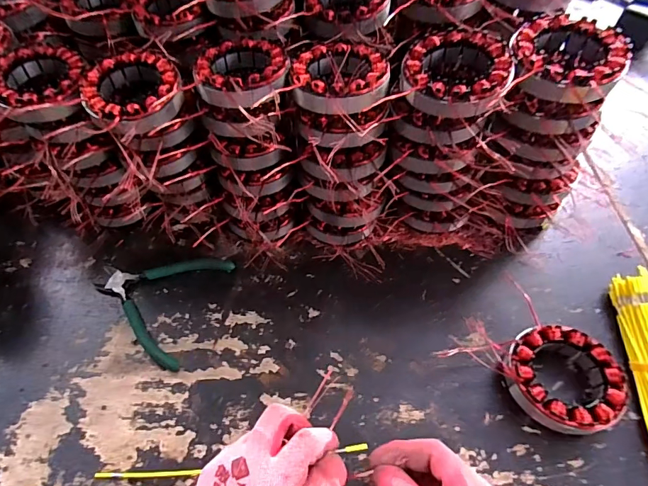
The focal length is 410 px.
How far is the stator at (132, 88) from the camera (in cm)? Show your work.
Edges: (79, 91), (183, 91)
Physical size ≈ 9.5 cm
Apparent size = 183 - 79 = 104 px
Depth = focal length × physical size / apparent size = 410 × 9.5 / 104 = 37.5 cm
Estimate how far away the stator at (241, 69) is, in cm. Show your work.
Edges: (192, 72), (287, 72)
Physical size ≈ 8.8 cm
Apparent size = 287 - 192 = 95 px
Depth = focal length × physical size / apparent size = 410 × 8.8 / 95 = 38.0 cm
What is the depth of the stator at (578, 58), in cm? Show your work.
Edges: (511, 55), (632, 55)
Physical size ≈ 10.2 cm
Apparent size = 632 - 511 = 121 px
Depth = focal length × physical size / apparent size = 410 × 10.2 / 121 = 34.6 cm
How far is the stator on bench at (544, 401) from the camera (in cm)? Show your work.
Edges: (504, 382), (628, 382)
Physical size ≈ 10.8 cm
Apparent size = 628 - 504 = 124 px
Depth = focal length × physical size / apparent size = 410 × 10.8 / 124 = 35.7 cm
